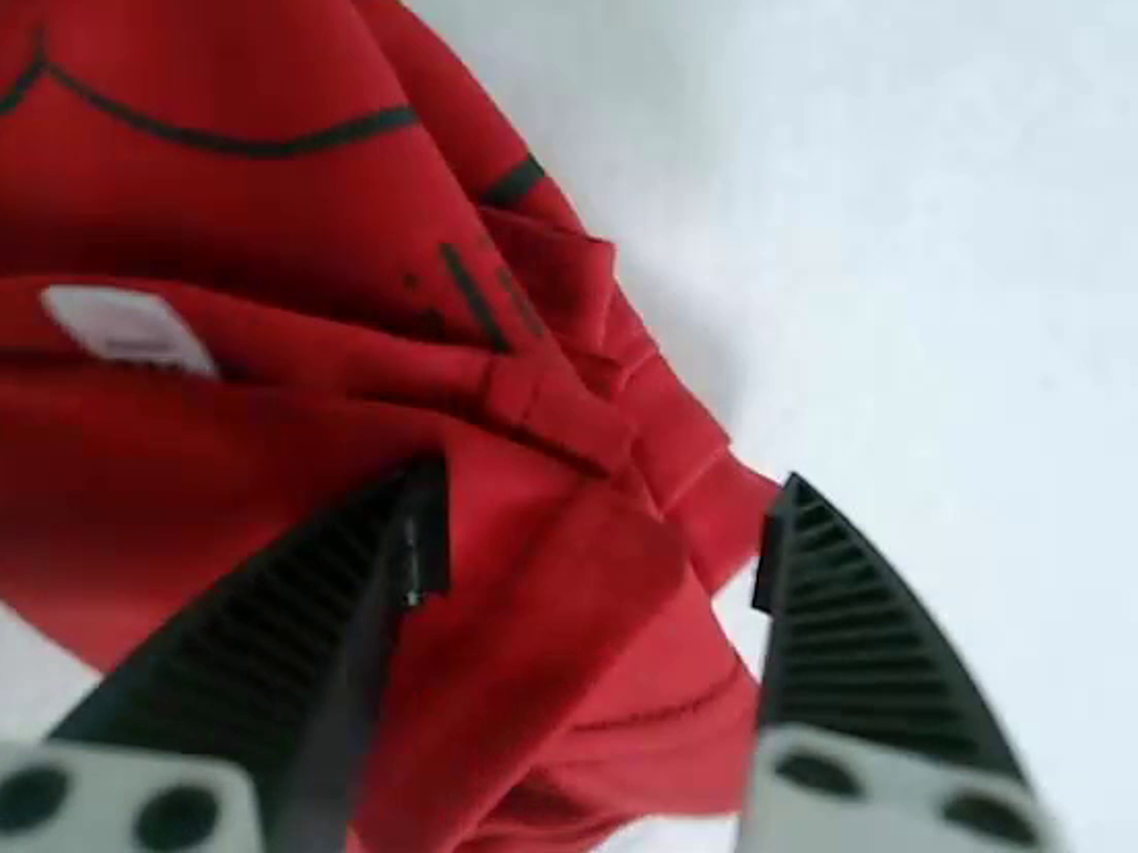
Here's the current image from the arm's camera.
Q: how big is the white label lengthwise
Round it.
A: approximately 2 cm
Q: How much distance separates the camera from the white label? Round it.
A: approximately 13 cm
